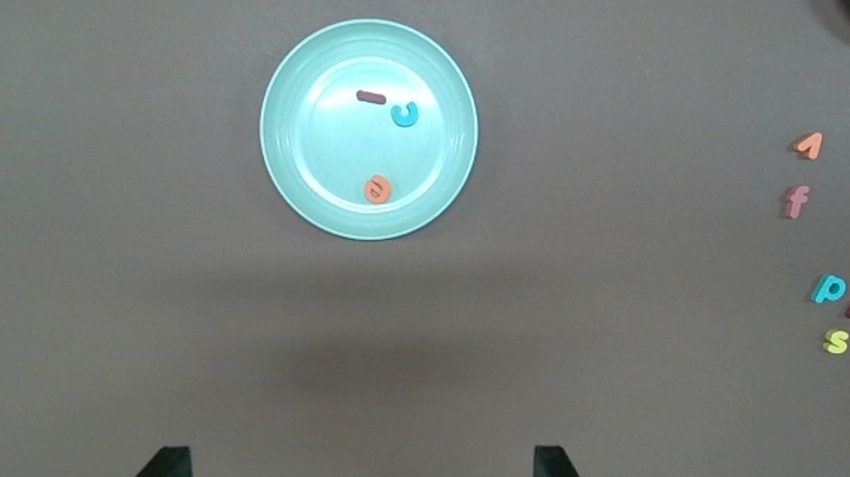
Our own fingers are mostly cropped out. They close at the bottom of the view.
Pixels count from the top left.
<question>Is the green plate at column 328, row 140 further left than the gripper is?</question>
<answer>Yes</answer>
<question>Estimate how much forward motion is left before the fingertips come level with the green plate. Measure in millimetres. No need to be exact.</question>
<answer>~391 mm</answer>
<question>To center the gripper's aim on the green plate, which vertical direction in the camera picture?</question>
<answer>Up</answer>
